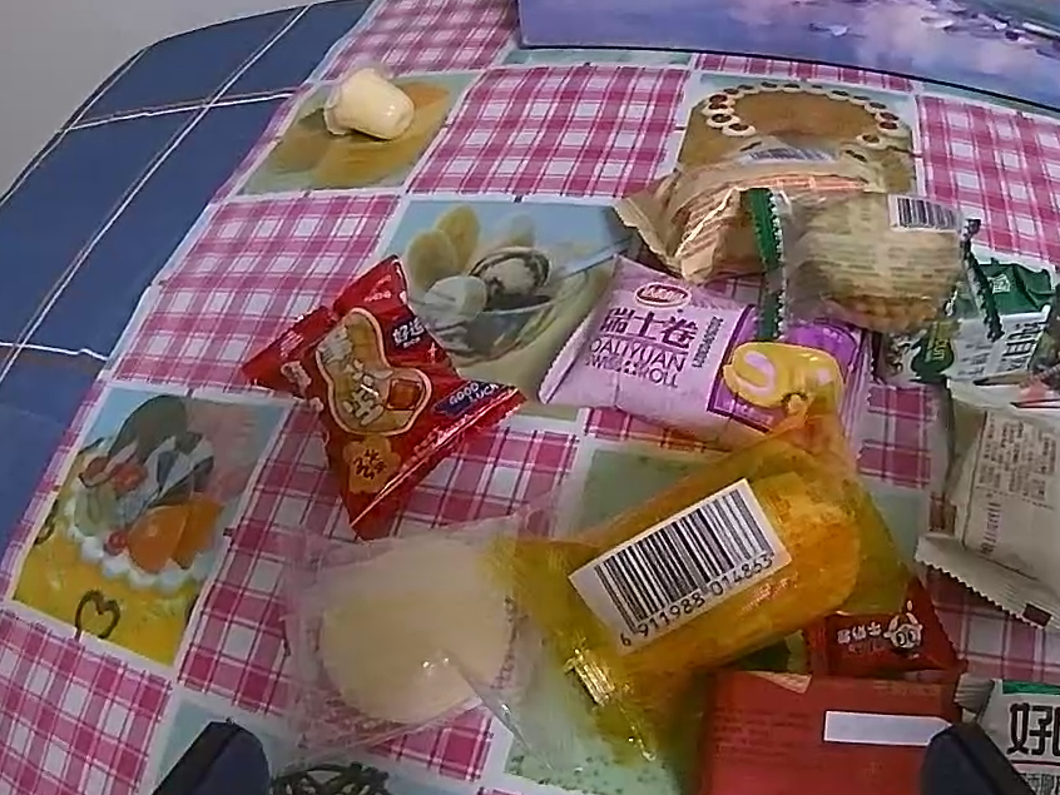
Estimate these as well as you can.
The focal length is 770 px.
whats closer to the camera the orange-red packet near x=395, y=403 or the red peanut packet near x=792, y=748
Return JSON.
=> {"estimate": "red peanut packet"}
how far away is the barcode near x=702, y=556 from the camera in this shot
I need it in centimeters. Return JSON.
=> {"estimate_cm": 18.8}
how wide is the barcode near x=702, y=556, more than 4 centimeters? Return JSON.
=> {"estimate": false}
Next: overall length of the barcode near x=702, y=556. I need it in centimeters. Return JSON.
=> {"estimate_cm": 5.0}
